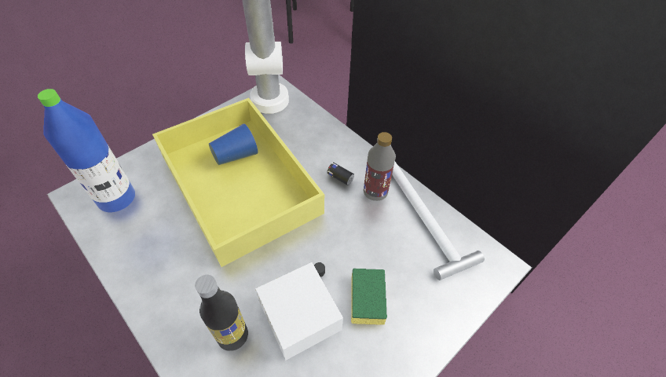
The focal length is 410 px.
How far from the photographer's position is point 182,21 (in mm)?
2608

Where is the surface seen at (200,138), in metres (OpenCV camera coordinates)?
(-0.352, -0.133, 1.091)

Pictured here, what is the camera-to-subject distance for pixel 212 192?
992 millimetres

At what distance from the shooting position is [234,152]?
100.0 cm

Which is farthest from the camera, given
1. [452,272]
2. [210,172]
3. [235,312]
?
[210,172]

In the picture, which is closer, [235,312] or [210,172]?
[235,312]

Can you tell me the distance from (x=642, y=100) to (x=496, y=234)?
66.3 cm

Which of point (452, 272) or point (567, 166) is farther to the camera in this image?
point (567, 166)

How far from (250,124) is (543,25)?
757 mm

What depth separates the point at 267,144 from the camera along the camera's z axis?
43.05 inches

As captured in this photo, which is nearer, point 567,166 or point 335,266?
point 335,266

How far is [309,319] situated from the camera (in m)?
0.743

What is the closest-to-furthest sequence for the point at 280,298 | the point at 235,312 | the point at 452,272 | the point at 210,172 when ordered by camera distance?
the point at 235,312 → the point at 280,298 → the point at 452,272 → the point at 210,172

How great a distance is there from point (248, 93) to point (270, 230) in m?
0.515

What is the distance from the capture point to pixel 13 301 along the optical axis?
1477mm

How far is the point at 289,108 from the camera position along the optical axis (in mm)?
1184

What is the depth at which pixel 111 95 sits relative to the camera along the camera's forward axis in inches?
85.22

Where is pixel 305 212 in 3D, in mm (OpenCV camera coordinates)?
(-62, 53, 913)

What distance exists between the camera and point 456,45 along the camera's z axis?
1.127 metres

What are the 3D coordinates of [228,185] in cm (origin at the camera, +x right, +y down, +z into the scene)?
(-25.5, -0.7, 100.6)

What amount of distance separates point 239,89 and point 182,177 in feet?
4.300

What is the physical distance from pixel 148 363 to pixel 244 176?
2.615 ft

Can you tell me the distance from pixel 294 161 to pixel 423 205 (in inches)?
12.52
